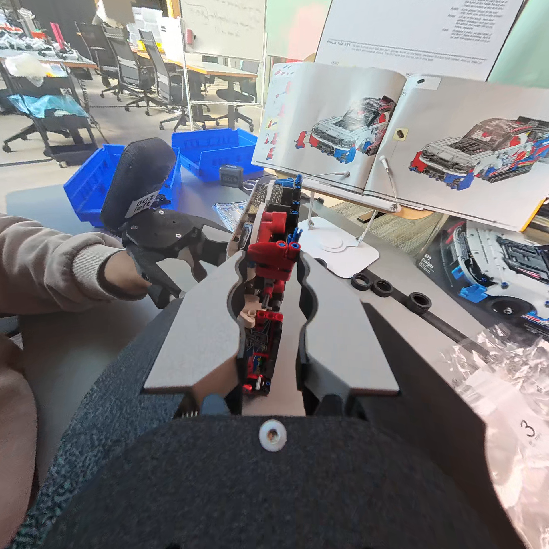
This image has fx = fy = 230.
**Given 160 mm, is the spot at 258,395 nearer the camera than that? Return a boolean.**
false

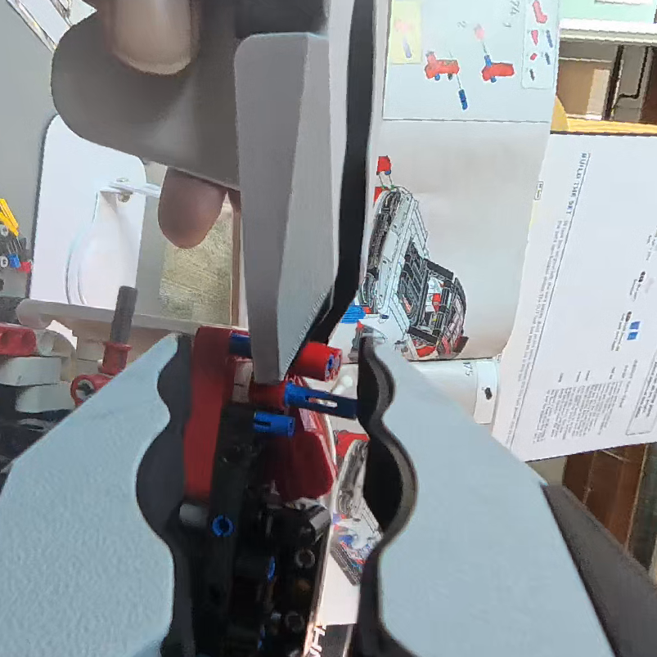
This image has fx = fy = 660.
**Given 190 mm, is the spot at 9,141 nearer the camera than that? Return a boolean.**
false

